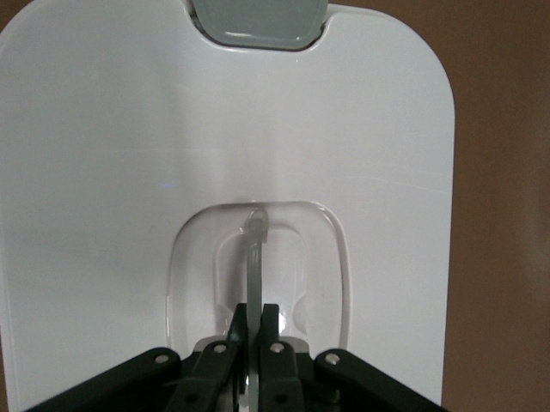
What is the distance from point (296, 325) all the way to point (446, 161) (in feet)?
0.419

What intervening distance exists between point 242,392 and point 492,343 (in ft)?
1.391

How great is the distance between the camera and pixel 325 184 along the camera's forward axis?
6.87 inches

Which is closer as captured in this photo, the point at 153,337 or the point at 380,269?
the point at 153,337

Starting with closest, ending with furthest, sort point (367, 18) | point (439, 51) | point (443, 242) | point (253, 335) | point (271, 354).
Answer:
point (271, 354) → point (253, 335) → point (367, 18) → point (443, 242) → point (439, 51)

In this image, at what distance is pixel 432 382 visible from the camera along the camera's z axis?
21.0 centimetres

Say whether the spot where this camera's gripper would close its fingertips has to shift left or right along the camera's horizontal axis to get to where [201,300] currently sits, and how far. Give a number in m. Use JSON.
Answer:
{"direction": "left", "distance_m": 0.028}

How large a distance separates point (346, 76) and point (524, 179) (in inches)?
14.36

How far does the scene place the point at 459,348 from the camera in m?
0.411

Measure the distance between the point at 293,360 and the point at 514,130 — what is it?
17.07 inches

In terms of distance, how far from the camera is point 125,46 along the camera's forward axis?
0.143m

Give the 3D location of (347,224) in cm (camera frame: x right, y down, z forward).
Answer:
(3.8, 0.8, 18.0)

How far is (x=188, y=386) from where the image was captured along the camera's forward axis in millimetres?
91

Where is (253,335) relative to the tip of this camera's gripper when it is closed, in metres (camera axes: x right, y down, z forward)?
(0.000, -0.009, -0.025)

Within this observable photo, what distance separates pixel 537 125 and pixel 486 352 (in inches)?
11.57

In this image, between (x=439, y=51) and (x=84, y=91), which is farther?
(x=439, y=51)

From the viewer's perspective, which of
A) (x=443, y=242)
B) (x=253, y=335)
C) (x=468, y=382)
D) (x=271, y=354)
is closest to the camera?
(x=271, y=354)

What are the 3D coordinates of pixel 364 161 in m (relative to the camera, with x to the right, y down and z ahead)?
(0.047, -0.026, 0.181)

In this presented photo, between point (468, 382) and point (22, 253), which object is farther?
point (468, 382)

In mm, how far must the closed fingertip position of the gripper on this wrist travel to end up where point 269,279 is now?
28

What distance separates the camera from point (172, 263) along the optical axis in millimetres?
159

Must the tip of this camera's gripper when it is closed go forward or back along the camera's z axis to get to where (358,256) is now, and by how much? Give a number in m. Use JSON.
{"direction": "forward", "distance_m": 0.021}

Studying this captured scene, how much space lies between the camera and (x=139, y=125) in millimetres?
148

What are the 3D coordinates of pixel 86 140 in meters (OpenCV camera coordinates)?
(-0.083, -0.030, 0.143)

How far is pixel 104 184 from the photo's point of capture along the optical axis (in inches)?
5.79

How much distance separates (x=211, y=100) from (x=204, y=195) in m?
0.044

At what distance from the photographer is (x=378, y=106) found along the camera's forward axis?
17.9 centimetres
